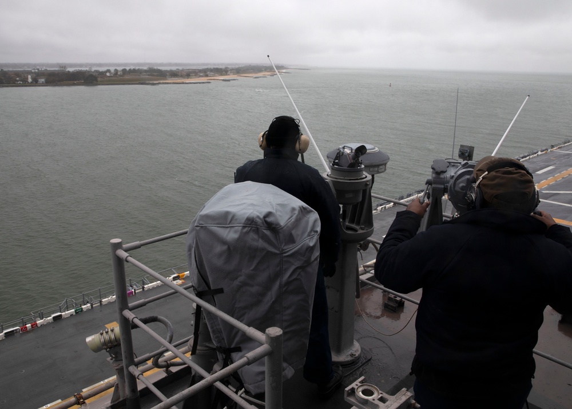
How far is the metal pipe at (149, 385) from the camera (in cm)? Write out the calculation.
Edges: (129, 366), (164, 401)
Real span ≈ 35.2 cm
Span in pixels = √((164 - 129)² + (401 - 366)²) = 49 px
Focal length ≈ 420 px
Distance from the camera = focal length × real span / span in pixels = 420 × 35.2 / 49 = 301.7 cm
